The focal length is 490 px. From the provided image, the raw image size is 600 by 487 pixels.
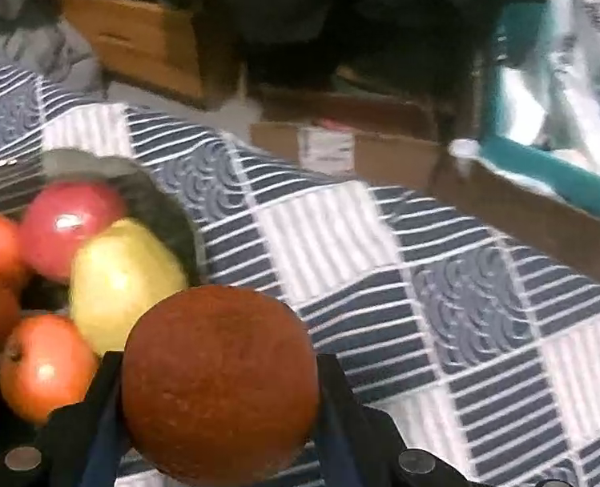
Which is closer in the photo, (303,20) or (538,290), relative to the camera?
(538,290)

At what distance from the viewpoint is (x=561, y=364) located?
11.09 inches

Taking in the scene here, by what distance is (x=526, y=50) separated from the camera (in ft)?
1.658

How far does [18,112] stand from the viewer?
0.379 meters

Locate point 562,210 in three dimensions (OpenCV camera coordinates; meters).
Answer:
(0.262, -0.032, 0.439)

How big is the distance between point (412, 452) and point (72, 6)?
99.4 centimetres

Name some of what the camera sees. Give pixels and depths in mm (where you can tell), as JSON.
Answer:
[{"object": "rough brown-orange fruit", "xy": [220, 383], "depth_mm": 95}, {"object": "checked cloth", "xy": [521, 367], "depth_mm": 283}, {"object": "glass bowl", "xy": [160, 207]}]

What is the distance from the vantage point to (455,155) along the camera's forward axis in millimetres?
469

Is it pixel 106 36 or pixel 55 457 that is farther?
pixel 106 36

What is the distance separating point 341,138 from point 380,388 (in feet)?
1.548

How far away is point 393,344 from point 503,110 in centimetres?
27.5

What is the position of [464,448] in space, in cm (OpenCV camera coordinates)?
(9.8, 11.6, 25.8)

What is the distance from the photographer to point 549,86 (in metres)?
0.459

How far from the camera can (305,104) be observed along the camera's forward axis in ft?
2.479

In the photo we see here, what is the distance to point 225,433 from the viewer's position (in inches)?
3.67

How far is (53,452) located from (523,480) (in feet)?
0.900

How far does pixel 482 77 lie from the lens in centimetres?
50.6

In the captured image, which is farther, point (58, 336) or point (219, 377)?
point (58, 336)
